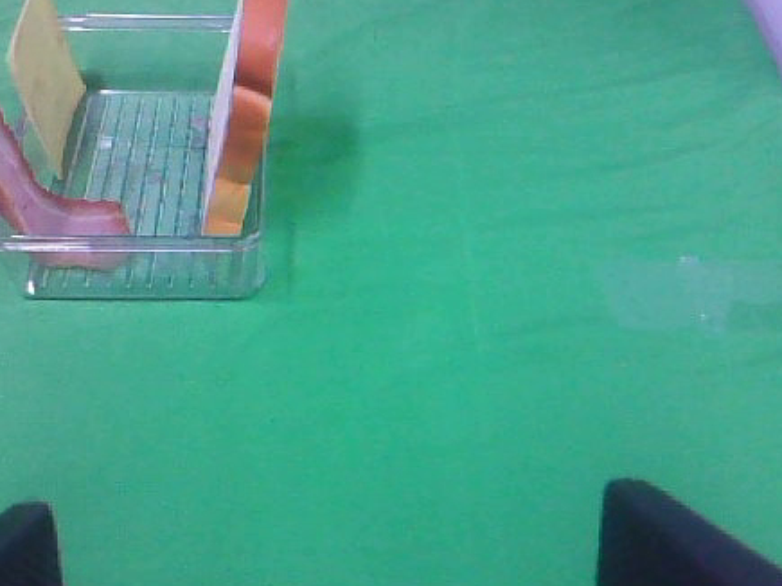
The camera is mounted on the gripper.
Input: With pixel x increasing to the right, is the bacon strip located at 35,209's x-coordinate minus the image centre's x positive or negative?
Output: negative
Input: Which way should the camera turn, right or left, for the bacon strip located at 35,209 to leave the frame before whatever is at the centre of the current view does?
Output: right
